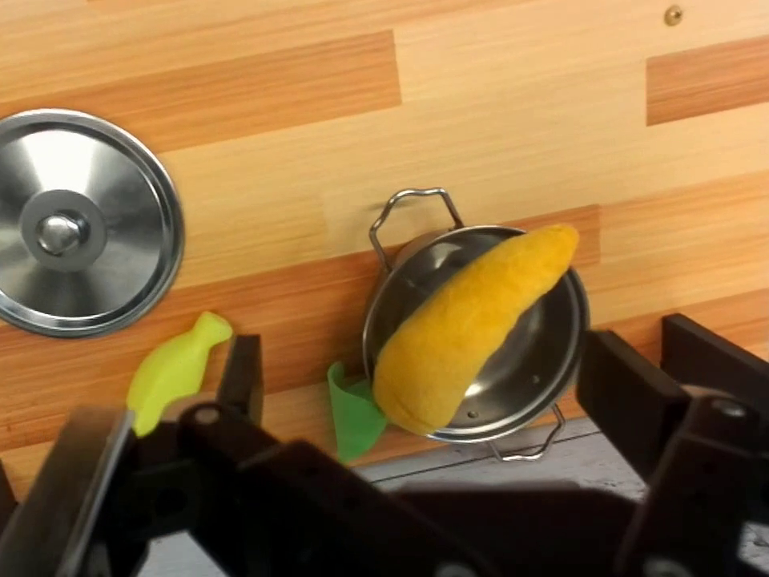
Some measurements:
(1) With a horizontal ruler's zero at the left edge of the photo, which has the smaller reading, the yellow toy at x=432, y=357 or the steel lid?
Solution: the steel lid
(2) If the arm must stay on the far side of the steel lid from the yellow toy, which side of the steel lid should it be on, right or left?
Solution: left
